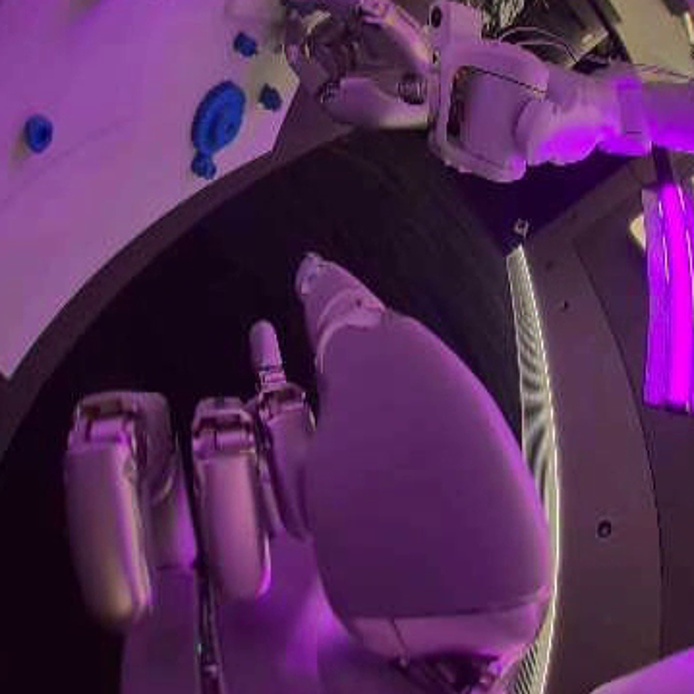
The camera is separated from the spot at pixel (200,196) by 276 mm.
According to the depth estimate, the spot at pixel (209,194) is 296 mm from the camera.
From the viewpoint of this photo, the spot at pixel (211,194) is 302 mm away.
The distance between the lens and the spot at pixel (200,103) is 167 mm.
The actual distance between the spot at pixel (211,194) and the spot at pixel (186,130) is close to 134 mm.
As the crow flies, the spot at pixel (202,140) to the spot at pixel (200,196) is 102 mm.
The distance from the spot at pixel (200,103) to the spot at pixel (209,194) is 140 mm.
